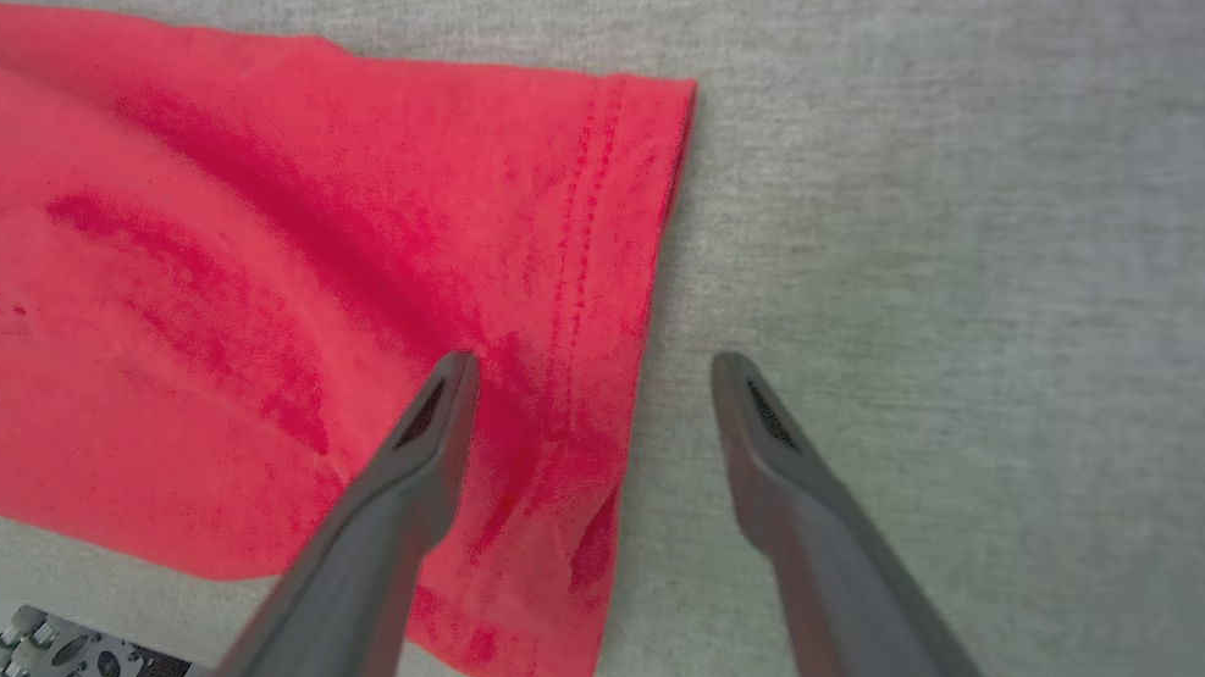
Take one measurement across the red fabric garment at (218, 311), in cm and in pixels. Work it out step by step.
Physical size ≈ 14.6 cm
Edges: (187, 572), (251, 35)
Apparent size = √((251 - 187)² + (572 - 35)²) = 541 px
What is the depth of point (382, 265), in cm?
13.8
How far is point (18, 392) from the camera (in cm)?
17.7
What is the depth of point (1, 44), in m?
0.159
